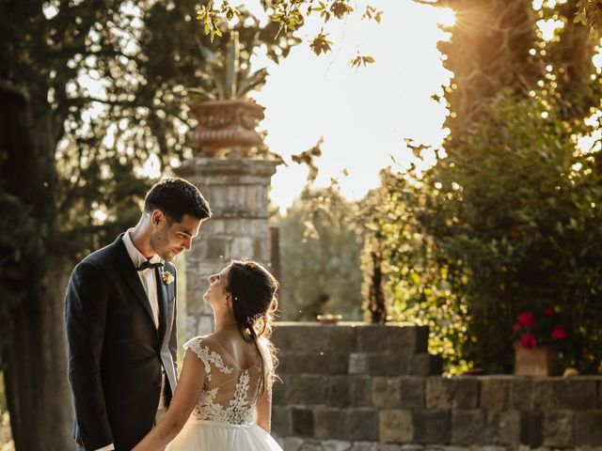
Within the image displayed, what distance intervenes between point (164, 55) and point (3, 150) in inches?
71.1

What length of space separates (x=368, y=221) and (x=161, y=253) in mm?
6112

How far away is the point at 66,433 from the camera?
11789 millimetres

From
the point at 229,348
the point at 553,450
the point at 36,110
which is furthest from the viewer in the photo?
the point at 36,110

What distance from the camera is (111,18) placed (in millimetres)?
11391

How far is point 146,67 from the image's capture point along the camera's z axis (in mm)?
11906

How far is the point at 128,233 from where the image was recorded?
4293 millimetres

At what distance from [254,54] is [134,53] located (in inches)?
53.2

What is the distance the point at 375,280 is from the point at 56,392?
382 cm

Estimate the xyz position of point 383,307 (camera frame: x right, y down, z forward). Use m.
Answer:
(0.64, 0.64, 9.39)

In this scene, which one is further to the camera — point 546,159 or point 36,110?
point 36,110

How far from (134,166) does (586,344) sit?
5170 mm

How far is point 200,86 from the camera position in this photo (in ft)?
39.0

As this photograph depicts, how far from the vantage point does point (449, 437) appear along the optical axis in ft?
29.1

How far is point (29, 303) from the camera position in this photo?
11523 millimetres

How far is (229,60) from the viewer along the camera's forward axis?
9867 millimetres

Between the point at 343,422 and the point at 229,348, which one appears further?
the point at 343,422

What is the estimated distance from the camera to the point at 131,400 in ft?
13.6

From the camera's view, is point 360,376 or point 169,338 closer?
point 169,338

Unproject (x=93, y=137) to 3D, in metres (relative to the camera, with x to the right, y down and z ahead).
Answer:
(-2.00, -0.85, 11.73)

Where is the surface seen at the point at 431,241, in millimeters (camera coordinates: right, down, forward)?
(1021, 129, 9539)

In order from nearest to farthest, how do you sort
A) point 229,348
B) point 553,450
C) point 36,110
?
point 229,348 → point 553,450 → point 36,110

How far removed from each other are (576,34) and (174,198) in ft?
22.0
